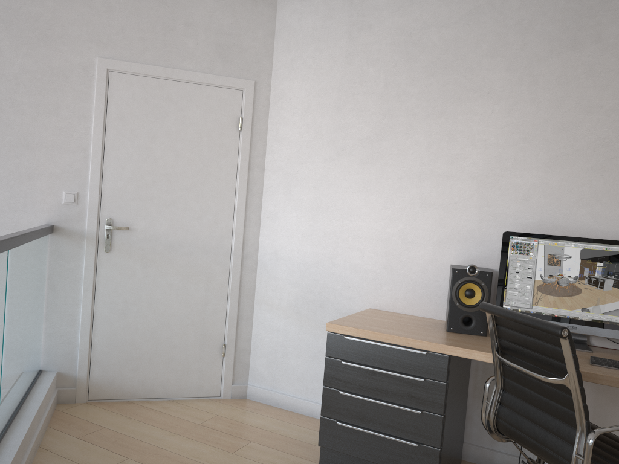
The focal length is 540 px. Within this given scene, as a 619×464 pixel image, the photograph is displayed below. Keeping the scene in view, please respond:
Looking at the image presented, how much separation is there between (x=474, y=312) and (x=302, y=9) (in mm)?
2178

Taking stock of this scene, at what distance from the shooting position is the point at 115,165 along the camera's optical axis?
3320mm

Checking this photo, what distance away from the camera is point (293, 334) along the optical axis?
3.49 m

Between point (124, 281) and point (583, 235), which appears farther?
point (124, 281)

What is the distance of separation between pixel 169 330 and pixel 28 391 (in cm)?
87

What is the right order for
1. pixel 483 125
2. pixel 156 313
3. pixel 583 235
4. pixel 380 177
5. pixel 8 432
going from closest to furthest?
pixel 8 432 → pixel 583 235 → pixel 483 125 → pixel 380 177 → pixel 156 313

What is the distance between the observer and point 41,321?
318 cm

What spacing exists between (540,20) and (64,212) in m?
2.91

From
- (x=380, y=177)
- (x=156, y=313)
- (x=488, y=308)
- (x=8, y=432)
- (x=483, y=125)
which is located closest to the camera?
(x=488, y=308)

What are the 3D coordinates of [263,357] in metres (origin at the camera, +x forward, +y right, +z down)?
(3.60, -0.31, 0.85)

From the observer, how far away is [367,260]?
325 cm

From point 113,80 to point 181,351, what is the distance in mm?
1769

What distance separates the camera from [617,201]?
2.64 meters

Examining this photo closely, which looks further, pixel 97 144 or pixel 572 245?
pixel 97 144

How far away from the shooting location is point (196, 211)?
11.4 ft

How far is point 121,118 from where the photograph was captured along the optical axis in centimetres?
331

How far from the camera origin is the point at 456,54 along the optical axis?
300 centimetres

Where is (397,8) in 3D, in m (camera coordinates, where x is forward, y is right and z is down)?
(3.17, 0.52, -1.32)

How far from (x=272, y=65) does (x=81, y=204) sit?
1516mm

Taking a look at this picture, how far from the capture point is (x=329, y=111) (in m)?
3.37

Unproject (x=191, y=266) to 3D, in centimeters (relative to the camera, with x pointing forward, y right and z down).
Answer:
(349, -77, 22)

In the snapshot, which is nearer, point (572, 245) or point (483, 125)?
point (572, 245)

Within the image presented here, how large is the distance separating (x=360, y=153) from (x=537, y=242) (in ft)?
3.77
